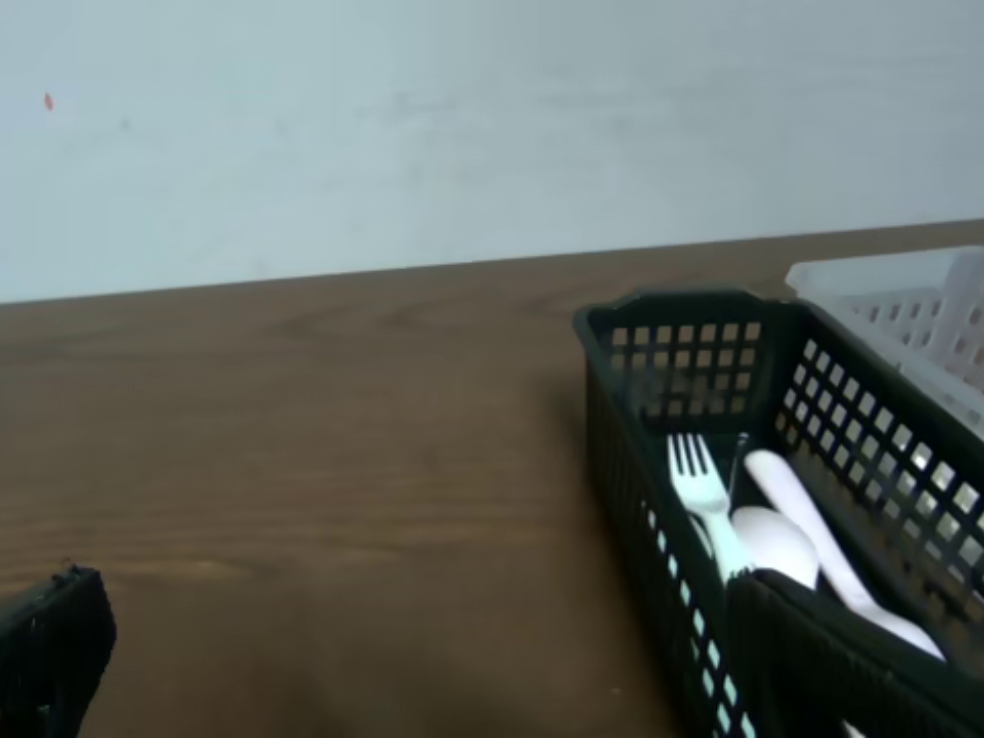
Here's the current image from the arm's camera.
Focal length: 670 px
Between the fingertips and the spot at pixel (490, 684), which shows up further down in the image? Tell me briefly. In the image, the spot at pixel (490, 684) appears further down.
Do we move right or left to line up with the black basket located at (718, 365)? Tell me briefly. The answer is right.
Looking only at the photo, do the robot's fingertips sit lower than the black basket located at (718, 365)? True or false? True.
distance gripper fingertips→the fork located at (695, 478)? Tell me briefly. Around 28.6 centimeters to the fork located at (695, 478).
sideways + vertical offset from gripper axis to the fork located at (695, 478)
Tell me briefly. Shift 14.6 centimeters to the right and 12.8 centimeters down.
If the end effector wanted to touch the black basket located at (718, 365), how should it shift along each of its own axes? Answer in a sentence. Move the gripper 17.0 centimeters to the right, 8.7 centimeters down and 26.0 centimeters forward.
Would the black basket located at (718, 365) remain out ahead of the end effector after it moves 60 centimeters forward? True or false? false
